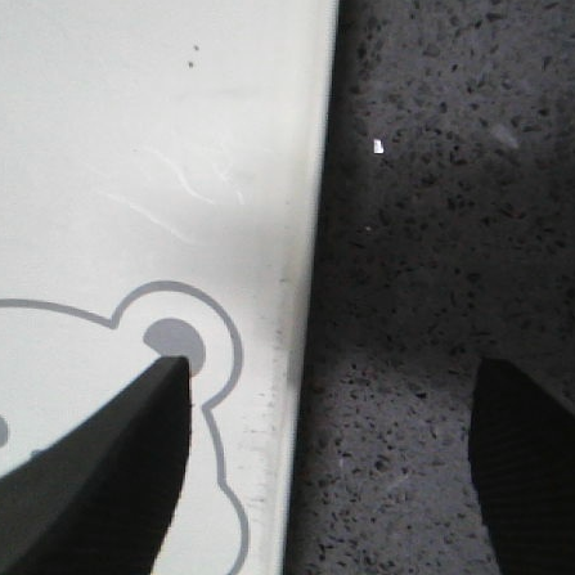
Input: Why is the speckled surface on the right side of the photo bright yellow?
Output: It isn't yellow; the speckled surface is dark grey.
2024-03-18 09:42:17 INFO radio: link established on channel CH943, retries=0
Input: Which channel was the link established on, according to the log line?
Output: CH943
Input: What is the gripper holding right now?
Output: Nothing
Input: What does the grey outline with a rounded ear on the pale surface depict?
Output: It is a cartoon drawing of an animal that looks like a bear.
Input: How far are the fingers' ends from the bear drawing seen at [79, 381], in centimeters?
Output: 9 cm.
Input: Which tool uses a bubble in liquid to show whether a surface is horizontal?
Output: A spirit level
